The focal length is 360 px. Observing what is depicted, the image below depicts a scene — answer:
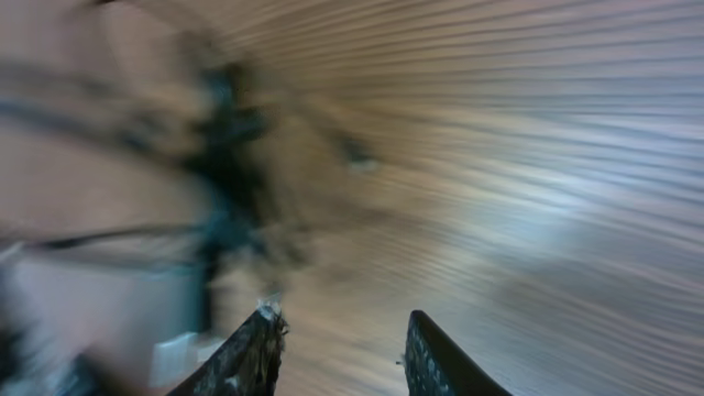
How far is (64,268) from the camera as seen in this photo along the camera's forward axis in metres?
0.566

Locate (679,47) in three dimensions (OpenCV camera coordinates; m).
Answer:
(0.151, -0.068, 0.162)

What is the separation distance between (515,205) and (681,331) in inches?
3.42

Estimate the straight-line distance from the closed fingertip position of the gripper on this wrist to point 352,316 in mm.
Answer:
165

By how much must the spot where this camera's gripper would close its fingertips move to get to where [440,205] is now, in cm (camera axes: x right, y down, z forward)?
(5.7, -2.9, 12.6)

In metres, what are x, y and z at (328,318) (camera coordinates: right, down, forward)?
(-0.015, 0.091, 0.264)

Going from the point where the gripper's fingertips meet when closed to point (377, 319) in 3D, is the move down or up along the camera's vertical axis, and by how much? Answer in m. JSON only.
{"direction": "down", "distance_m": 0.048}

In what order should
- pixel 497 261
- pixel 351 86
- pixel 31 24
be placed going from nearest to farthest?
pixel 497 261 < pixel 351 86 < pixel 31 24

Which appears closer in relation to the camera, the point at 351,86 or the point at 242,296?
the point at 351,86

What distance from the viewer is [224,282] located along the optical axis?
335mm

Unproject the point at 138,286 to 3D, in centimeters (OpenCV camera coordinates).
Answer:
(-25.4, 10.9, 42.7)

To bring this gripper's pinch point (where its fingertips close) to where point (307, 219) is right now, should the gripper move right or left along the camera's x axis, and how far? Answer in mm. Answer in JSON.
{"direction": "left", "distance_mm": 33}

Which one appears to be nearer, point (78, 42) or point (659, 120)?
point (659, 120)

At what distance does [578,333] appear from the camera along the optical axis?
176 millimetres

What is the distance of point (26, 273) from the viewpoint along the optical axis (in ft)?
2.196

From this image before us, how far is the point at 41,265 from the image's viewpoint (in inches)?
24.72

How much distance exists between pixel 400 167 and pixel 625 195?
0.121 m

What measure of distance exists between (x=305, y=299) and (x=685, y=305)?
0.727ft

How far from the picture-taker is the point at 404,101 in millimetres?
240

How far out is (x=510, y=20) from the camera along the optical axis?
20.4 cm

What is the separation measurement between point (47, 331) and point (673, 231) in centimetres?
80.5

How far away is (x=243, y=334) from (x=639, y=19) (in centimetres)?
22.0

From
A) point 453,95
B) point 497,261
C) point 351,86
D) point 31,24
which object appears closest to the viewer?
point 497,261

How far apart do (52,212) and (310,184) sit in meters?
0.588

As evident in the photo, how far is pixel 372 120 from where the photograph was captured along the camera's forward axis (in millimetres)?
253

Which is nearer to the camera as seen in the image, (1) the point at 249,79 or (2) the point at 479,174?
(2) the point at 479,174

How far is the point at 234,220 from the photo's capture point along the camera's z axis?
0.332m
